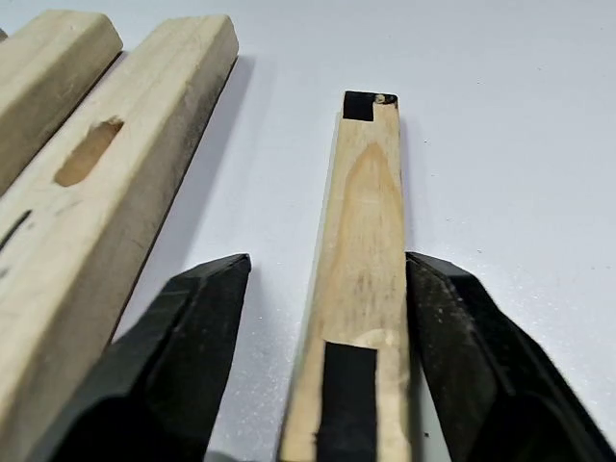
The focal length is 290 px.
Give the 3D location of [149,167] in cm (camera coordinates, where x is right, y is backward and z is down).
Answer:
(-6.1, -10.7, -2.8)

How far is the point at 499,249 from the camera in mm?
103

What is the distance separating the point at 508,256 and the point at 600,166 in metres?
0.068

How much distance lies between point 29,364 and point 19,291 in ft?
0.067

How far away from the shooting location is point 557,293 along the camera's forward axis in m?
0.095

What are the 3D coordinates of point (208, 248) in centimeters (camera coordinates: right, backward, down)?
(-4.1, -10.9, 0.1)

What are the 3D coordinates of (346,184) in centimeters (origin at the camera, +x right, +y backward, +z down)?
(1.0, -10.6, -2.2)

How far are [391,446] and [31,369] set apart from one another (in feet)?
0.278

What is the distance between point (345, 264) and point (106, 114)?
114 mm

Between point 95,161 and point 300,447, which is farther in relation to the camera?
point 95,161

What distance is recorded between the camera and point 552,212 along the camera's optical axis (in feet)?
0.362

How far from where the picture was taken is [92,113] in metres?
0.118

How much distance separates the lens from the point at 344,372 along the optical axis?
0.239 feet

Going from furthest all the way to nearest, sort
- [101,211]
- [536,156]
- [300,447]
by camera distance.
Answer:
1. [536,156]
2. [101,211]
3. [300,447]

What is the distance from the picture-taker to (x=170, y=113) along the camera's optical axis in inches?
4.64

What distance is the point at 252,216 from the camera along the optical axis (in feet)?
0.382

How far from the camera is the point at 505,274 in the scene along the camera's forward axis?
0.099 m

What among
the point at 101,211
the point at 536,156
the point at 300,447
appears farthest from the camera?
the point at 536,156

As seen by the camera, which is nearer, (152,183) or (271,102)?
(152,183)

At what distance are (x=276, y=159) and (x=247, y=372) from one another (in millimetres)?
88

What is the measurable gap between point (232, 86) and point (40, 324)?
0.138 meters

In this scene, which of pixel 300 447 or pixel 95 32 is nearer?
pixel 300 447

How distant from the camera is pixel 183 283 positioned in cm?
7.0
